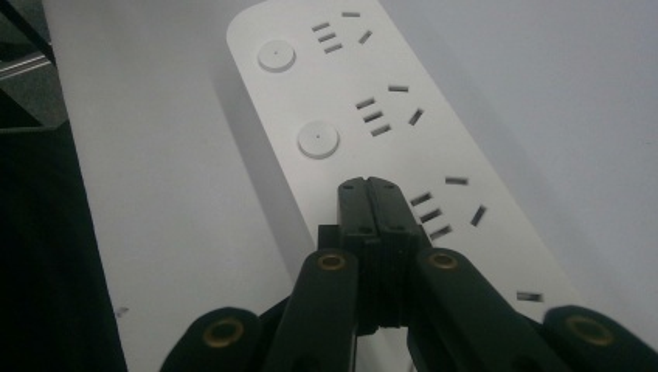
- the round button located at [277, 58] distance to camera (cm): 13.5
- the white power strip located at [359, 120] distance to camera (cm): 12.6
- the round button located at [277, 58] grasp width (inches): 0.6
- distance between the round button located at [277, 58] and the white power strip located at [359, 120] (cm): 4.3
